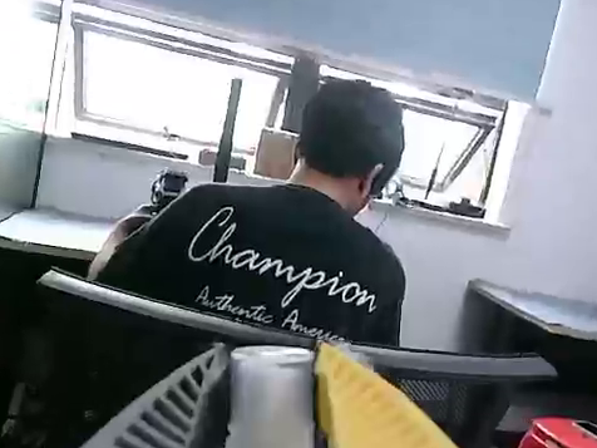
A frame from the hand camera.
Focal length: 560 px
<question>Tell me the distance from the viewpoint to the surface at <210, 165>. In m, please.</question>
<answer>1.62 meters, roughly.</answer>
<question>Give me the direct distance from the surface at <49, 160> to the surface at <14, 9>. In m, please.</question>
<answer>About 0.43 meters.</answer>
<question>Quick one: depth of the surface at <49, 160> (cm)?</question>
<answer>Around 154 centimeters.</answer>
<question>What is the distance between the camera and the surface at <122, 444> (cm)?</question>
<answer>About 9 centimeters.</answer>
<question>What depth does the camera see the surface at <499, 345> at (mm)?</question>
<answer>1747 millimeters.</answer>
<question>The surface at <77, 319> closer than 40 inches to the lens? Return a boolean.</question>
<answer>True</answer>
